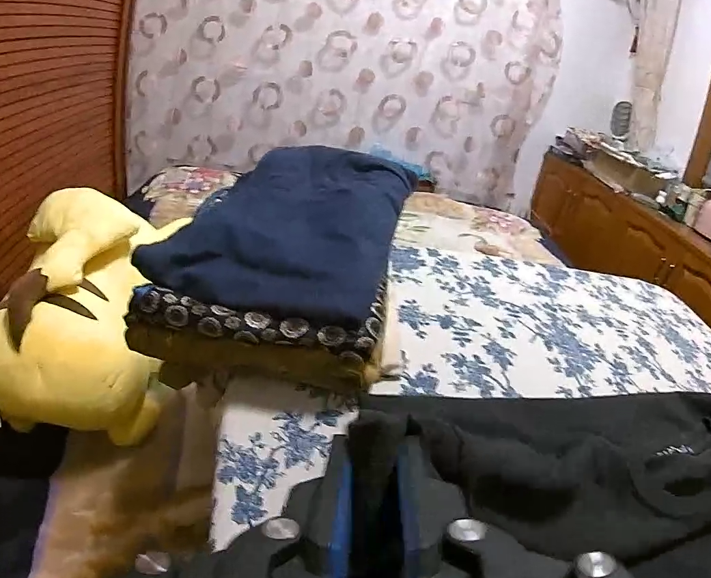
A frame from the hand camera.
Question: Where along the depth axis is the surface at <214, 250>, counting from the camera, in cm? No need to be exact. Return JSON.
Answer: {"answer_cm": 28}

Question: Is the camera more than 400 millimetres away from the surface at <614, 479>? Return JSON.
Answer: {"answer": false}

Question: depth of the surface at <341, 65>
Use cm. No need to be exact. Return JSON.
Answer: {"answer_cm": 184}

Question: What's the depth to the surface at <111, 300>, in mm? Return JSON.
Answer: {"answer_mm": 445}

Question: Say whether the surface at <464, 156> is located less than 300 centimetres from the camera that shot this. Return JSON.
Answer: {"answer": true}

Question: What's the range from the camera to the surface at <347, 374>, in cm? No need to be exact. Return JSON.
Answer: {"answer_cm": 26}

